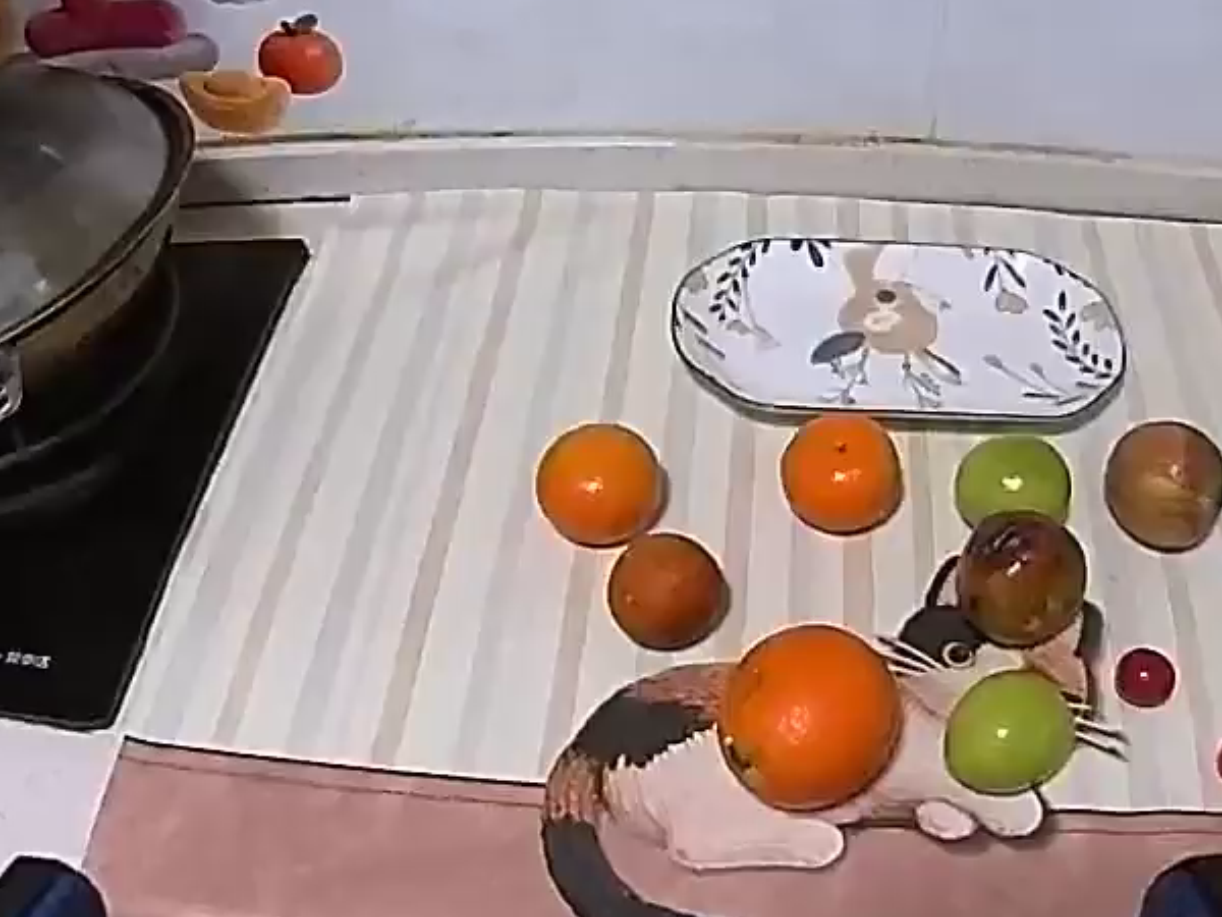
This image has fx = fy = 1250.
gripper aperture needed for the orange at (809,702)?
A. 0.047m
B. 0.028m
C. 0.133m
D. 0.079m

D

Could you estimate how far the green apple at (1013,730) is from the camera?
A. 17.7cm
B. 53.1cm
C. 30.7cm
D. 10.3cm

B

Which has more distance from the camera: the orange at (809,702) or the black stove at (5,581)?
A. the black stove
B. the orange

A

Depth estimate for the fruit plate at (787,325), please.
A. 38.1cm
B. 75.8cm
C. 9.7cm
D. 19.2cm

B

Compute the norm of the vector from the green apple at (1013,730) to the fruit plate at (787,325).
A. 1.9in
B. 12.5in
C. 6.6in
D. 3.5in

B

